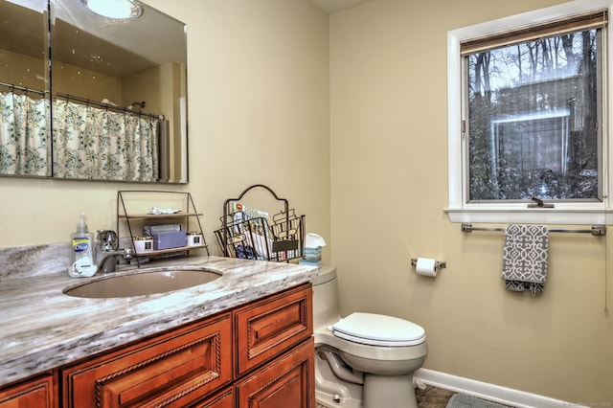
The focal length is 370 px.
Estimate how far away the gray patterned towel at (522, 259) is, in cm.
184.5
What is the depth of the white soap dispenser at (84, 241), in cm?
104.7
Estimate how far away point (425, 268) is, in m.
2.10
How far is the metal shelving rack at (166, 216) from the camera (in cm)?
137.9
